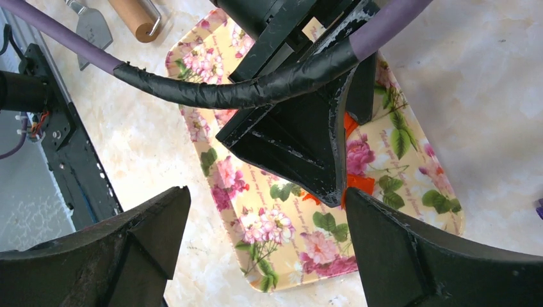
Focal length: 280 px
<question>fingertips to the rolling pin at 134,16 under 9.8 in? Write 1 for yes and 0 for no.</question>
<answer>0</answer>
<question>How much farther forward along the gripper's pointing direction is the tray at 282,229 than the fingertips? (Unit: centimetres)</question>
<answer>about 4.4 cm</answer>
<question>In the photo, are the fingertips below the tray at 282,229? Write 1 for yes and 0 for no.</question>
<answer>0</answer>
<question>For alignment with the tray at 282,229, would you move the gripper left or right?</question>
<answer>right</answer>
